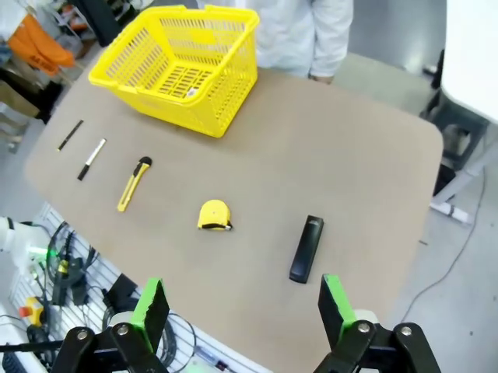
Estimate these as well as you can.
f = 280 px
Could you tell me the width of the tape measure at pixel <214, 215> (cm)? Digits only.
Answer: 6.3
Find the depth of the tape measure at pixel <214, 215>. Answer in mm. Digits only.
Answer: 542
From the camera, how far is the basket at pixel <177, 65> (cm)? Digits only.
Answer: 73.9
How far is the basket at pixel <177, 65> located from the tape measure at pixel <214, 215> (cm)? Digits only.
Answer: 47.5
